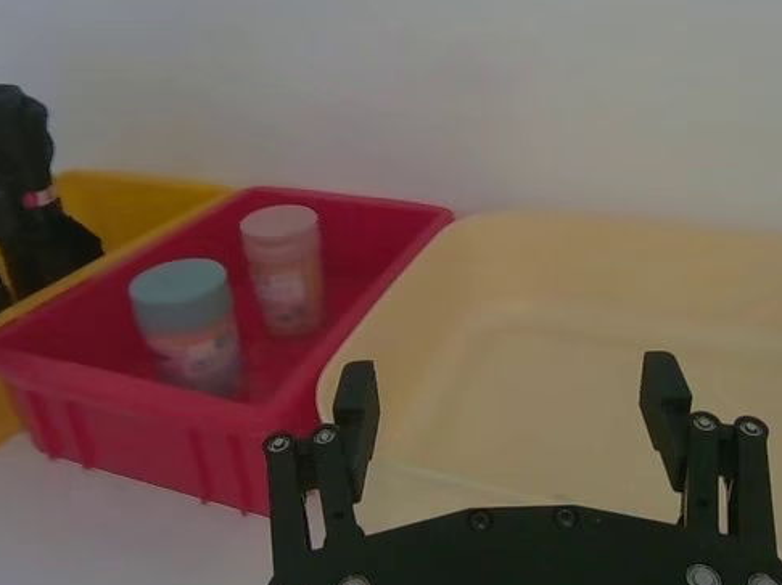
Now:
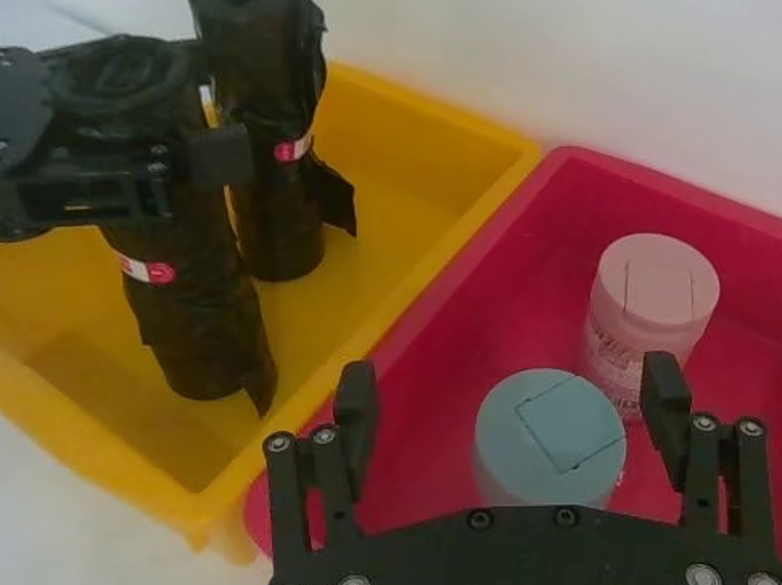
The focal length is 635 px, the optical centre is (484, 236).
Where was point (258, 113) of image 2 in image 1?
[4, 172]
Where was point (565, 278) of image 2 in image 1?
hidden
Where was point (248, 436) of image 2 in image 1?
[2, 394]
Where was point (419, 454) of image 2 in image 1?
[136, 378]
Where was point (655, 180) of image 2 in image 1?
[306, 193]
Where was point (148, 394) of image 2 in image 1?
out of view
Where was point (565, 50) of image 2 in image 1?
[235, 126]
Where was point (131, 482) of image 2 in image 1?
out of view
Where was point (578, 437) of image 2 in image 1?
[195, 280]
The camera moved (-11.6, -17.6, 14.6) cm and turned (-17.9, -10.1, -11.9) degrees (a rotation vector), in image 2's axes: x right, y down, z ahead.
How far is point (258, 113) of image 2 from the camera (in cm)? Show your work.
In image 1: (4, 172)
Lens distortion: small
Corrected for the turn = (4, 172) rotated by (17.9, 10.1, 11.9) degrees = (165, -111)
Shift in y = -111 − 113 = -224 px
Pixels from centre = -111 − 236 = -347 px
Depth = (focal length × move down − pixels from centre × move ahead) ÷ shift = (635 × (-17.6) − (-347) × 14.6) ÷ (-224) = (-11176 − (-5066.2)) ÷ (-224) = -6109.8 ÷ (-224) = 27.3 cm
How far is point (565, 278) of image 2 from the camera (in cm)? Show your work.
In image 1: hidden, so can't triangulate
Depth ≈ 35.9 cm
